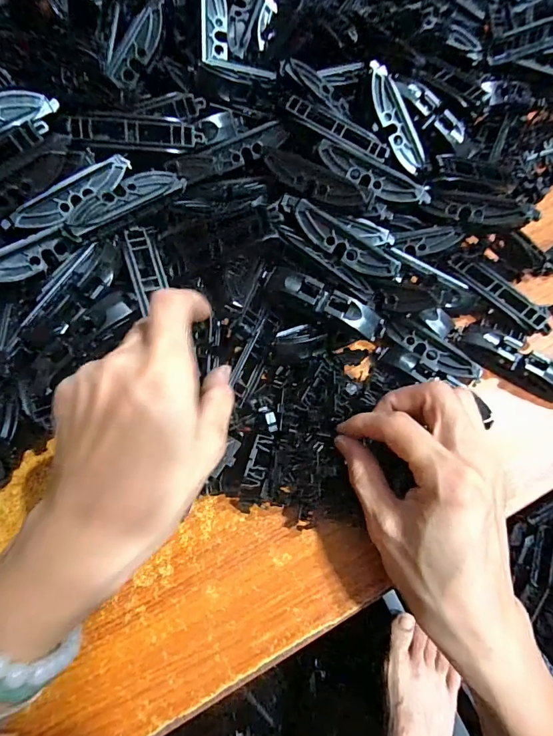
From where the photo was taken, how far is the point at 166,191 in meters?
0.255

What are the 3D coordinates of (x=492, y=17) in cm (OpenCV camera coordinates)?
(21.1, -34.4, 40.0)

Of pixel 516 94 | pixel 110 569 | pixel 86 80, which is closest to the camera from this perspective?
pixel 110 569

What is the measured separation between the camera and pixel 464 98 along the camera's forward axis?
0.898 feet

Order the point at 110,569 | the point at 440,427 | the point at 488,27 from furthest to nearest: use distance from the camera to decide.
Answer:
the point at 488,27, the point at 440,427, the point at 110,569

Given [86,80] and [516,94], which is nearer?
[86,80]

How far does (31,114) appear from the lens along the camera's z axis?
244 mm

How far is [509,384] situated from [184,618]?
0.796 ft

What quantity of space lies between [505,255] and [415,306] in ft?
0.280

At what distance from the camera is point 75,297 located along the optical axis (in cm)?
23.0

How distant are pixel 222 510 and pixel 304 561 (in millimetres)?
56

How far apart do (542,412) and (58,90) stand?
365mm

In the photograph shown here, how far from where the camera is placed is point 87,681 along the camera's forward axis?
21.4 centimetres

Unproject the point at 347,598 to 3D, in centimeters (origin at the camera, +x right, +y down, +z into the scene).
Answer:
(3.9, 12.7, 22.4)

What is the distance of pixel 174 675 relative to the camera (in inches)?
8.38

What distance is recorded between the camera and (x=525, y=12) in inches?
15.68

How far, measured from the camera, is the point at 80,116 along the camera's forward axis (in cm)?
24.9

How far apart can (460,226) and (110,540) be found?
0.285m

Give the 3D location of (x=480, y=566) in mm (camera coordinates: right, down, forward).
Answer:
(88, 86, 176)

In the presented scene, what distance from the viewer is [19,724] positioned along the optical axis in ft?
0.670

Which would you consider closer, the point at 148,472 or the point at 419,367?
the point at 148,472

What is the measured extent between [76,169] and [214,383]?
0.158m

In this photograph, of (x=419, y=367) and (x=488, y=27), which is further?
(x=488, y=27)
